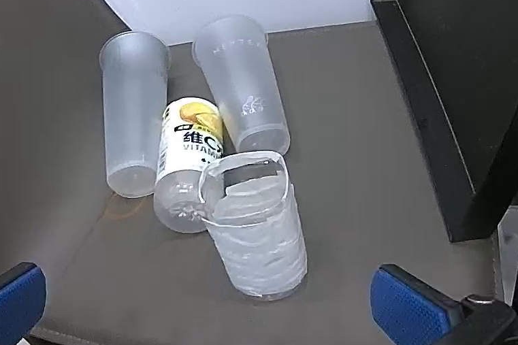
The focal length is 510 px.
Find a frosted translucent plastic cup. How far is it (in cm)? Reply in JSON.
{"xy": [133, 59], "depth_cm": 55.9}
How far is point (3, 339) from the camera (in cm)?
10.2
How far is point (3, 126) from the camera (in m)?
0.47
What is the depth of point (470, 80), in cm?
38.9
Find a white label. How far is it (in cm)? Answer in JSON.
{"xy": [190, 142], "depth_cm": 45.5}
